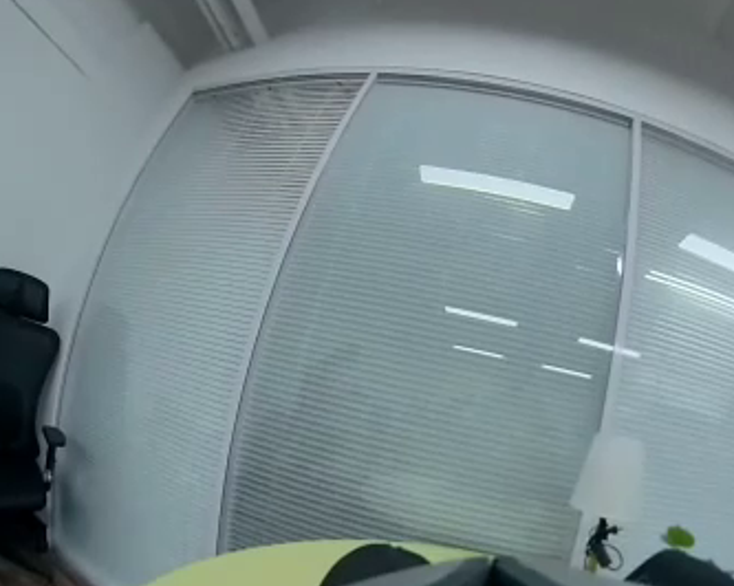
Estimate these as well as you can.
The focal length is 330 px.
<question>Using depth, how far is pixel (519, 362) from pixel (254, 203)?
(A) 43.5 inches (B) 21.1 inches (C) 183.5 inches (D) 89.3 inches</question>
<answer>(A)</answer>
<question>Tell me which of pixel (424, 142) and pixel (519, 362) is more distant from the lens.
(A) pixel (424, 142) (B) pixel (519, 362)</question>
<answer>(A)</answer>
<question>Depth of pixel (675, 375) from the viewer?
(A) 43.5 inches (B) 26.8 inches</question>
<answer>(B)</answer>
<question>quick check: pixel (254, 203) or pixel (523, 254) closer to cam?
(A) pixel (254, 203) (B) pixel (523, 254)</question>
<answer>(B)</answer>
